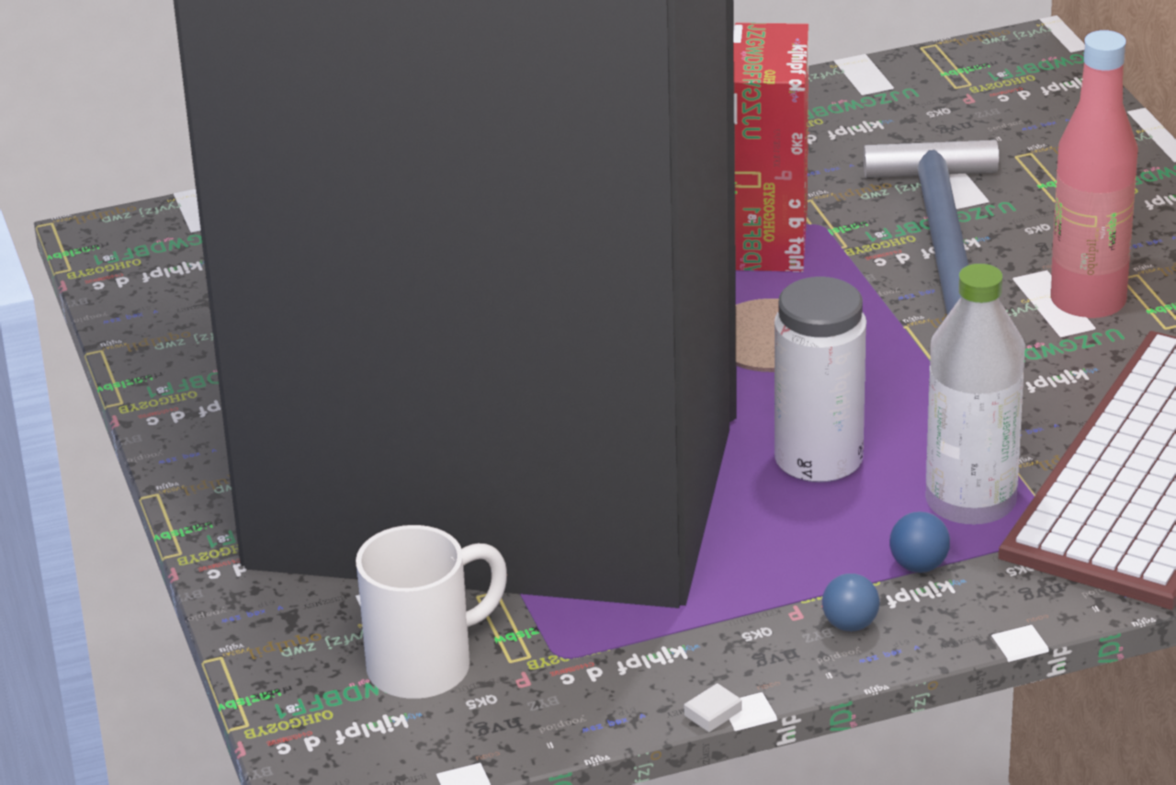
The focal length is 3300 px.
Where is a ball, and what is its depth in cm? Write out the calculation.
Location: (920, 541)
Opposite edges: (889, 542), (949, 542)
Span in the image = 949 - 889 = 60 px
Actual span: about 4.2 cm
Distance from the camera = focal length * actual span / span in the image = 3300 * 4.2 / 60 = 231.0 cm
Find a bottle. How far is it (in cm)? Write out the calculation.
Location: (1095, 189)
Opposite edges: (1058, 171), (1135, 176)
Span in the image = sqrt((1135 - 1058)^2 + (176 - 171)^2) = 77 px
Actual span: about 5.8 cm
Distance from the camera = focal length * actual span / span in the image = 3300 * 5.8 / 77 = 248.6 cm
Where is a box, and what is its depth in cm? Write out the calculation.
Location: (771, 145)
Opposite edges: (771, 23), (771, 270)
Span in the image = 270 - 23 = 247 px
Actual span: about 19.7 cm
Distance from the camera = focal length * actual span / span in the image = 3300 * 19.7 / 247 = 263.2 cm
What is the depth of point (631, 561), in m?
2.290
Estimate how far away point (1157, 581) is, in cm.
229.2
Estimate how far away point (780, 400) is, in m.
2.392
